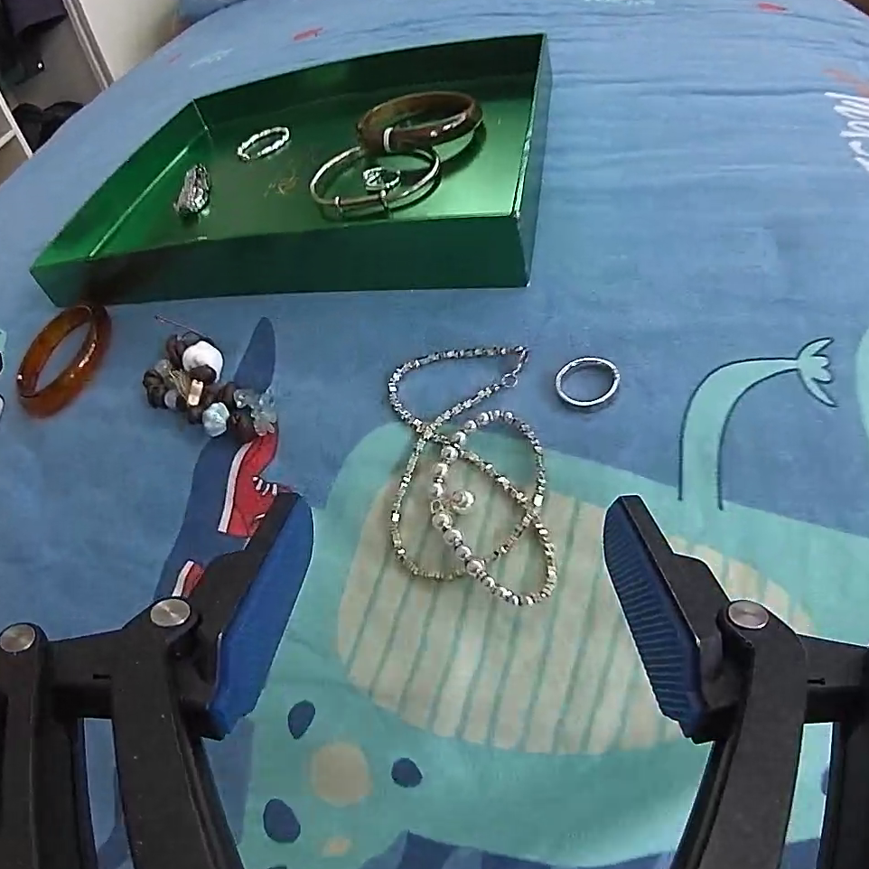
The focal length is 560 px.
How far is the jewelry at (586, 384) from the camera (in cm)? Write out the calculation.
Real size ≈ 2.1 cm
Endpoints: (555, 384), (619, 384)
Size in the image = 619 - 555 = 64 px
Distance from the camera = focal length * real size / size in the image = 560 * 2.1 / 64 = 18.4 cm
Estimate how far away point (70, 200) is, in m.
0.429
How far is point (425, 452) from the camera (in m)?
0.177
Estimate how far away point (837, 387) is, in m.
0.154
